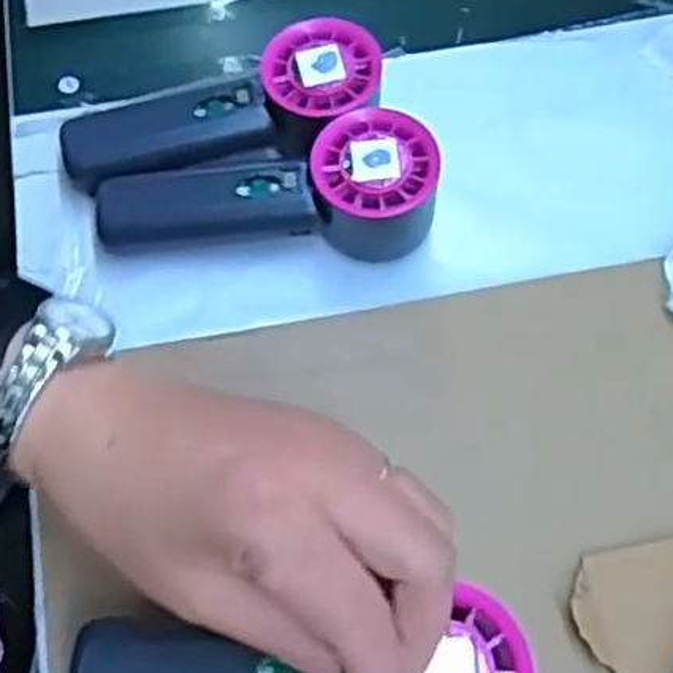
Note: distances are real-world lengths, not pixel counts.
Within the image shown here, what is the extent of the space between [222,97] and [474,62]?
0.499 feet

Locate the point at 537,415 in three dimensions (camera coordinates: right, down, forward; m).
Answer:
(0.088, 0.033, 0.432)

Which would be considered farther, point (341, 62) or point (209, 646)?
point (341, 62)

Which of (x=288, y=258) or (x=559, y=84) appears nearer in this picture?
(x=288, y=258)

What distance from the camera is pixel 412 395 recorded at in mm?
433

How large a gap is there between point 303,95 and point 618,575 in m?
0.241

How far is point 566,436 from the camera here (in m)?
0.429

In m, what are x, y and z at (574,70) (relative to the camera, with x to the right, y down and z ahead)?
(0.129, -0.146, 0.509)

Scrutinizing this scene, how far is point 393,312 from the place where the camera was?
1.451 ft

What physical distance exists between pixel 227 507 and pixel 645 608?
7.86 inches

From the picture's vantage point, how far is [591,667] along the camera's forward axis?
15.29 inches

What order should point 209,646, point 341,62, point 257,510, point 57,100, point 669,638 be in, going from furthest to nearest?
point 57,100
point 341,62
point 669,638
point 209,646
point 257,510

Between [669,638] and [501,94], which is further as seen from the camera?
[501,94]

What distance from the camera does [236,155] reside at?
0.434m

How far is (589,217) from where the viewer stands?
1.534ft

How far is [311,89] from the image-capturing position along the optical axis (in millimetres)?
429

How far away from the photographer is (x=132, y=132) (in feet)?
1.460

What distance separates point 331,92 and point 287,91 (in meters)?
0.021

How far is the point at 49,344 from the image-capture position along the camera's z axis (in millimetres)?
317

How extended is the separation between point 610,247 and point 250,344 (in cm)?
17.9

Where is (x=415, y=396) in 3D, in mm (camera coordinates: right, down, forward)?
(34, 25, 432)

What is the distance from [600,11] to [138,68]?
10.44 inches

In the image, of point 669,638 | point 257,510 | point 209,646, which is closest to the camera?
point 257,510
